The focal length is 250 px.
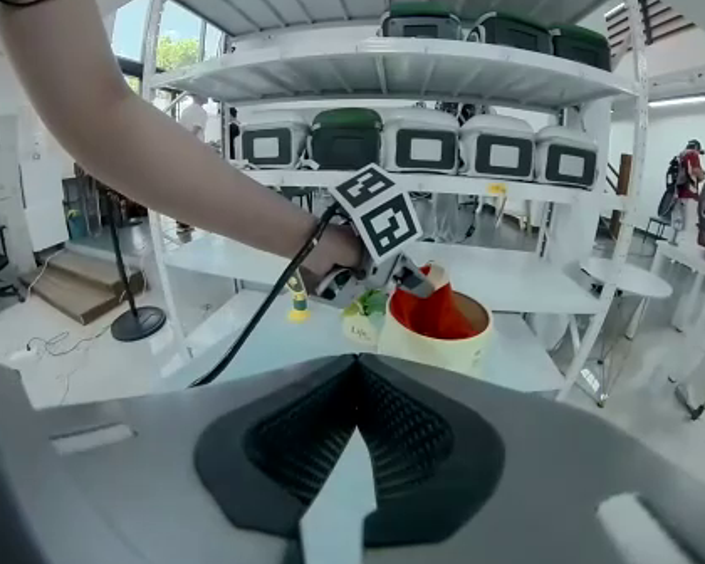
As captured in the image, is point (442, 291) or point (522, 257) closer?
point (442, 291)

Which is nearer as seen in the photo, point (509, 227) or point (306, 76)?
point (306, 76)

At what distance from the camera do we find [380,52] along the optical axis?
0.548 m

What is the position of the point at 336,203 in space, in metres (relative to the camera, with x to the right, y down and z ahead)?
(-0.017, -0.082, 0.257)

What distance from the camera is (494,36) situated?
516 millimetres

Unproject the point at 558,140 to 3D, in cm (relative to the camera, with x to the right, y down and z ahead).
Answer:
(77.8, -49.9, 68.6)

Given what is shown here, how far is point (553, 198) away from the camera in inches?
25.55

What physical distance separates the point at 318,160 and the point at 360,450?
89.9cm

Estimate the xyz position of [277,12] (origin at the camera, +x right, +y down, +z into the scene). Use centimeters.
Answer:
(-40.0, -131.6, 80.7)

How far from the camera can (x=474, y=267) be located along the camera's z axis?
1103mm

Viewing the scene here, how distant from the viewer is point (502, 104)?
0.956m

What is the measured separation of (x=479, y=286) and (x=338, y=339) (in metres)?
0.632

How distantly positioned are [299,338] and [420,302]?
1.052 ft

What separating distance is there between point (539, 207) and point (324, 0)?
310.3cm

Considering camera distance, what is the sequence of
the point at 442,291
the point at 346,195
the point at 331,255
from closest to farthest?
the point at 346,195
the point at 331,255
the point at 442,291

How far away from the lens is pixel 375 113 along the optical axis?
828 mm

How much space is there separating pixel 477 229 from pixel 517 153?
264.7cm

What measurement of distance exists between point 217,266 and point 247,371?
2.129 feet

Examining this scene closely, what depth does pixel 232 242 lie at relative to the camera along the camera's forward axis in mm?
1275

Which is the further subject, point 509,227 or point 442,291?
point 509,227

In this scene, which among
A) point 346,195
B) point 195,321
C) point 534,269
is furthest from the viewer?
point 195,321

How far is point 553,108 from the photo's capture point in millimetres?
898

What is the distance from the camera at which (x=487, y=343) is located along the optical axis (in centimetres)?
35.6
